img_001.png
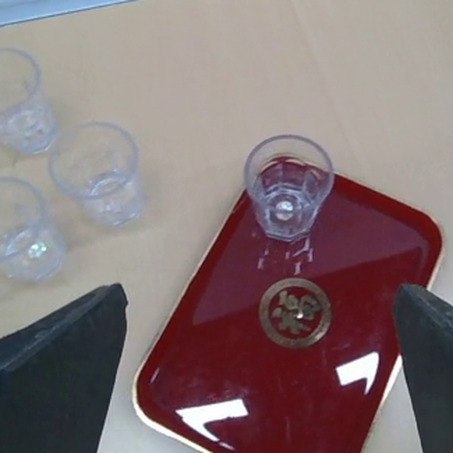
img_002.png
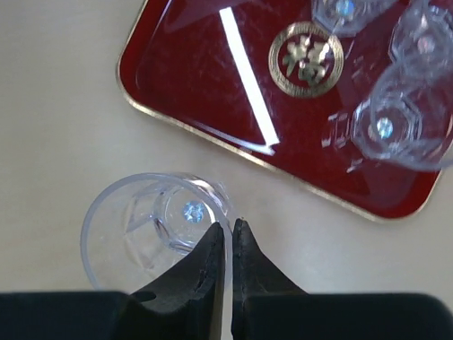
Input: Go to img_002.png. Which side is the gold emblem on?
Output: right
